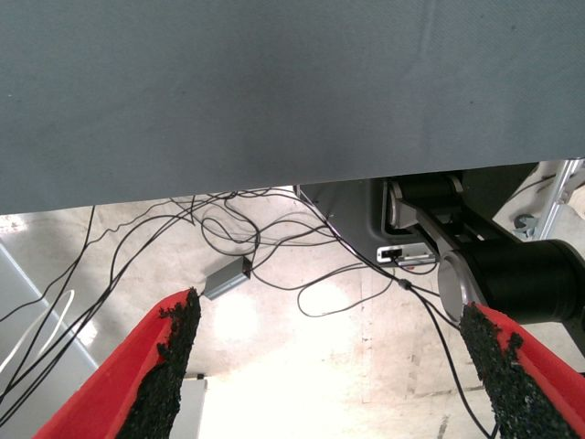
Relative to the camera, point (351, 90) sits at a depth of 191 mm.
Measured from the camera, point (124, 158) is 206 mm away.
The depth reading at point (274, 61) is 180 mm.
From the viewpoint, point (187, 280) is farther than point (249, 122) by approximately 1318 mm.
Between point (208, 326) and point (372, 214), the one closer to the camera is point (372, 214).
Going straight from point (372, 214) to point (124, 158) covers 790 mm.
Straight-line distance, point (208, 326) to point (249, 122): 1664 mm.
